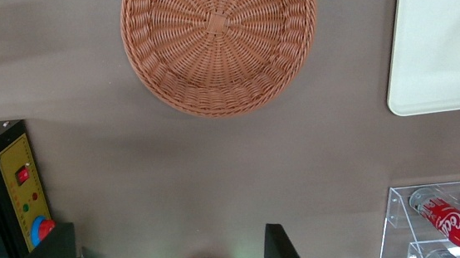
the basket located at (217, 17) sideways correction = right 5 centimetres
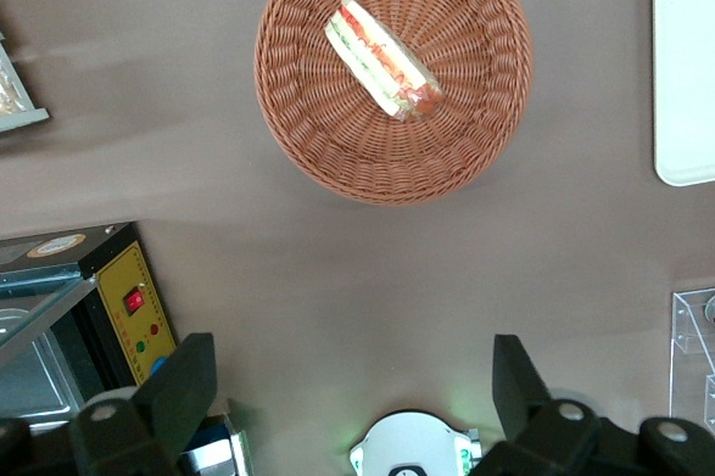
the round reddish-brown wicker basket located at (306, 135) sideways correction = left 9 centimetres
